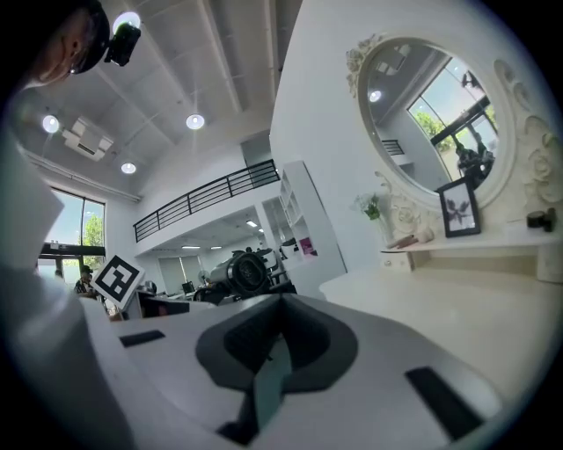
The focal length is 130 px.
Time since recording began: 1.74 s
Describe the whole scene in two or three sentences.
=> A wide, fisheye view looks over a grey gripper into a bright, high-ceilinged room with white walls and a balcony with a black railing. On the right, a white dressing table has an ornate oval mirror, with a framed picture and a small vase of flowers near it. Tall windows on the left let in daylight, and a black-and-white square marker is visible near them.
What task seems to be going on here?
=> Unclear; perhaps a dressing table task
Determine whether the point at column 243, row 272 or the spot at pixel column 221, row 153 is closer to the camera.
=> The point at column 243, row 272.
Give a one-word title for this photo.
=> Vanity
In terms of depth, which comes first from the camera: the spot at pixel column 178, row 141 or the spot at pixel column 334, row 205?
=> The spot at pixel column 334, row 205.
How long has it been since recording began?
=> 1.74 seconds
What's the camera depth reading for the spot at pixel column 248, row 220?
=> 443 centimeters.
is the spot at pixel column 391, row 185 closer than 80 centimeters to the camera
Reply YES or NO.
=> YES.
